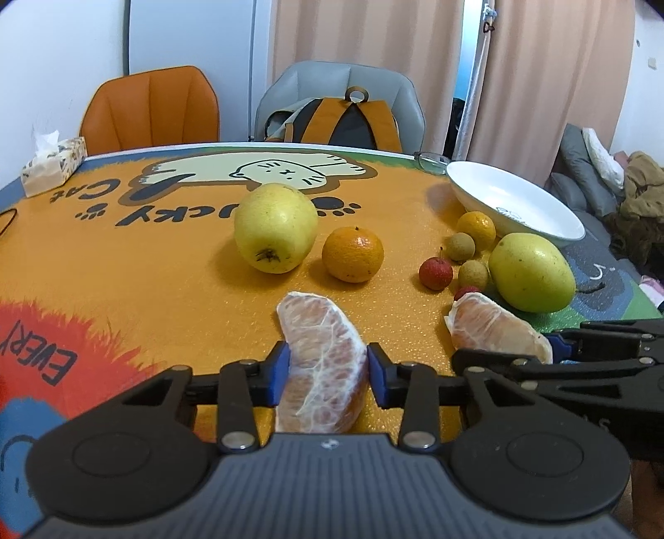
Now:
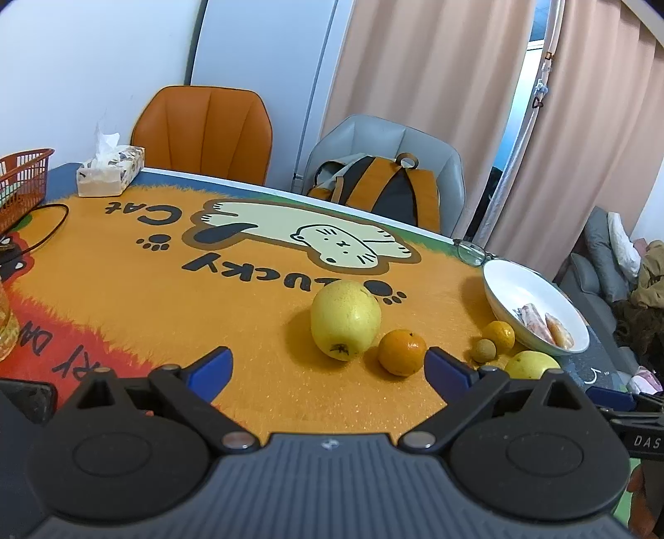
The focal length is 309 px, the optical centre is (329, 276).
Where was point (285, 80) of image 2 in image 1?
[221, 47]
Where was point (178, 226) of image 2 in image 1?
[115, 193]
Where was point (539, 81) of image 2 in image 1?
[486, 6]
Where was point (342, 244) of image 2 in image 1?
[287, 172]
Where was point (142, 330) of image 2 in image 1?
[73, 290]
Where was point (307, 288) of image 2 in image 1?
hidden
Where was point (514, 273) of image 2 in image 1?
[484, 171]
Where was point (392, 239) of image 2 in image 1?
[343, 161]
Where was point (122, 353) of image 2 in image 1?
[52, 317]
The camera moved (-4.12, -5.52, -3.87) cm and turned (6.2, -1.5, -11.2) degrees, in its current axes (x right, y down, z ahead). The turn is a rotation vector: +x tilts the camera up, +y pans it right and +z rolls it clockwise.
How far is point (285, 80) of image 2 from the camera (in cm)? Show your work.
In image 1: (221, 47)
Lens distortion: too large to triangulate
Estimated depth ≈ 92.3 cm
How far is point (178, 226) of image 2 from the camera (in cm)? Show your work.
In image 1: (115, 193)
Lens distortion: too large to triangulate
Estimated depth ≈ 37.4 cm
